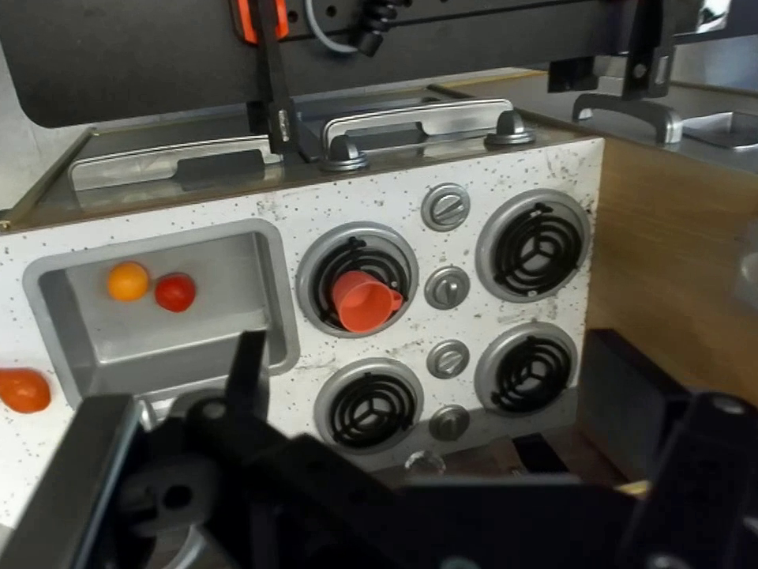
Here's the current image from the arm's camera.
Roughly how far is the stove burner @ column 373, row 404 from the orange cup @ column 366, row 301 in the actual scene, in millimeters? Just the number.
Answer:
150
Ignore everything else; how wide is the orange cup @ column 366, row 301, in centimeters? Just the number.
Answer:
6.2
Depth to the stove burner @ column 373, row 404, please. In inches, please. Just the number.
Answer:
25.8
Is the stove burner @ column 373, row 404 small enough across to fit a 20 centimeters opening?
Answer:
Yes
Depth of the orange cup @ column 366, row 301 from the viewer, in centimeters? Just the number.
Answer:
56.5
